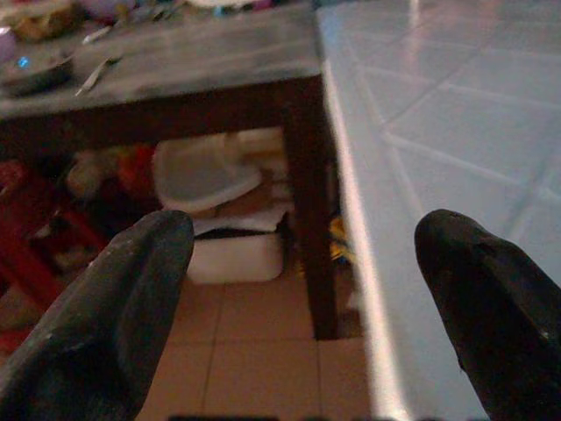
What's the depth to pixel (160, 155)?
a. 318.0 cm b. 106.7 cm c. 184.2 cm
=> b
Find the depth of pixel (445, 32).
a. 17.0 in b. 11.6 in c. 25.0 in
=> a
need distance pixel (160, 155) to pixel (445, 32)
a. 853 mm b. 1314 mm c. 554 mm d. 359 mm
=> a
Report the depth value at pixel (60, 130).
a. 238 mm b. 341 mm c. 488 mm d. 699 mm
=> c
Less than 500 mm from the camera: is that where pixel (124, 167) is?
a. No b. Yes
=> a
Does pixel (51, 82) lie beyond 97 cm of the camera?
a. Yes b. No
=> b
